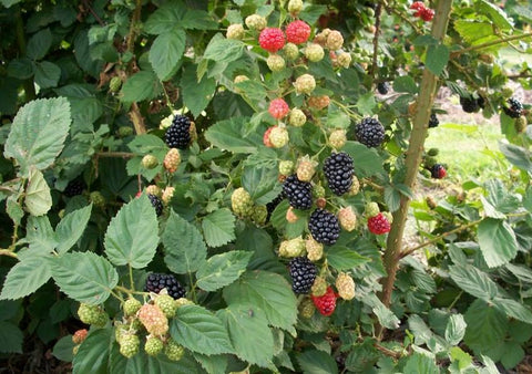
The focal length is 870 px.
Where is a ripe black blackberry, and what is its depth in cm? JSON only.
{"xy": [338, 172], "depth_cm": 53.7}
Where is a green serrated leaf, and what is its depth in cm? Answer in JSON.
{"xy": [39, 133], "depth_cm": 55.8}
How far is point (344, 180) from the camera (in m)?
0.536
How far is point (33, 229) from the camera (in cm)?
54.2
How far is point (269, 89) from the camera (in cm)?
56.0
